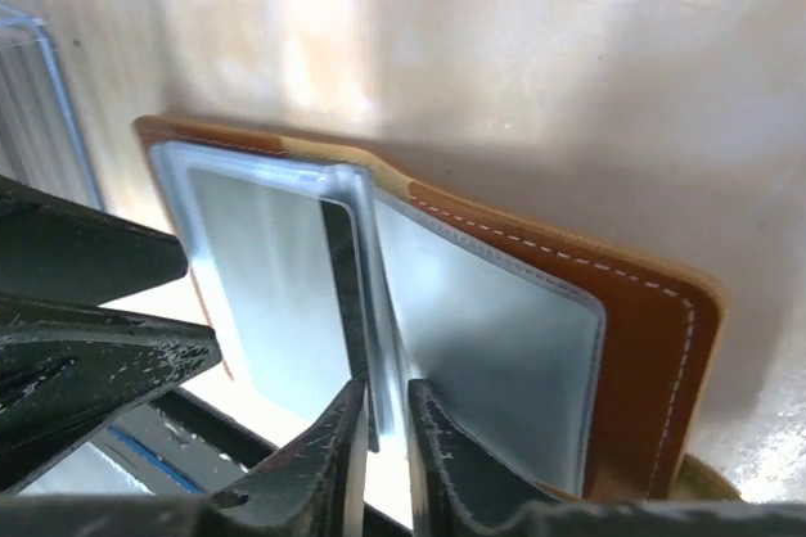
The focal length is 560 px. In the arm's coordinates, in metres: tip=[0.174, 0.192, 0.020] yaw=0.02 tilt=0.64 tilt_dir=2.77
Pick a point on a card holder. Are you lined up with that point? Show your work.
Card holder: at (657, 298)
Spot straight below the gripper: (395, 381)
Error right in the picture: about 0.055 m
Error up in the picture: about 0.050 m
Picture right, in the arm's axes = (cos(yaw), sin(yaw)) = (cos(0.02), sin(0.02)) = (1.000, 0.020)
Picture up, in the arm's axes = (-sin(yaw), cos(yaw)) = (-0.020, 1.000)
Move = error right * picture right + error up * picture up = 0.055 * (1.000, 0.020) + 0.050 * (-0.020, 1.000) = (0.054, 0.051) m
Goal = tip + move = (0.174, 0.192) + (0.054, 0.051) = (0.228, 0.243) m
Distance to move = sqrt(0.054^2 + 0.051^2) = 0.074 m
Lined up (within 0.02 m)? 0.074 >= 0.02, so no
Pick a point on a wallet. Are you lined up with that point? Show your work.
Wallet: at (555, 328)
Spot straight below the gripper: (395, 381)
Error right in the picture: about 0.040 m
Error up in the picture: about 0.038 m
Picture right, in the arm's axes = (cos(yaw), sin(yaw)) = (cos(0.02), sin(0.02)) = (1.000, 0.020)
Picture up, in the arm's axes = (-sin(yaw), cos(yaw)) = (-0.020, 1.000)
Move = error right * picture right + error up * picture up = 0.040 * (1.000, 0.020) + 0.038 * (-0.020, 1.000) = (0.039, 0.039) m
Goal = tip + move = (0.174, 0.192) + (0.039, 0.039) = (0.213, 0.231) m
Distance to move = sqrt(0.039^2 + 0.039^2) = 0.055 m
Lined up (within 0.02 m)? 0.055 >= 0.02, so no
